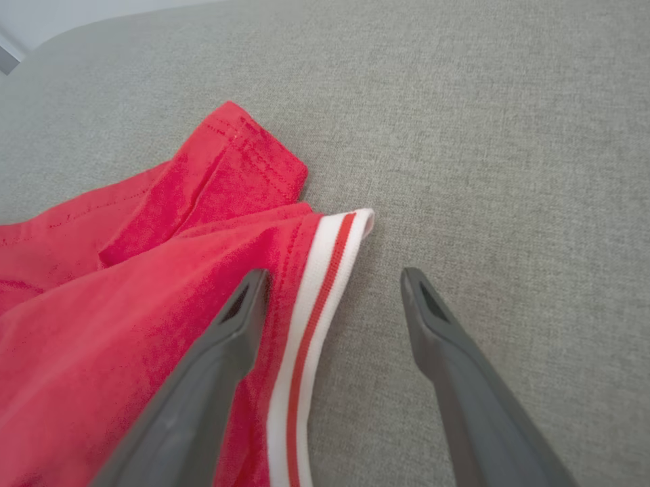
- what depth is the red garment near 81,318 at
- 12.6 centimeters
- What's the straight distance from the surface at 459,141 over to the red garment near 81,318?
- 16.9 centimeters
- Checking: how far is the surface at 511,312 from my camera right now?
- 11.4 centimeters
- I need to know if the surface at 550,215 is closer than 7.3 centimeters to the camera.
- no
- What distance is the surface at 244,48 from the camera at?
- 23.0 centimeters
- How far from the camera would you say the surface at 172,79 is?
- 23.8 centimeters
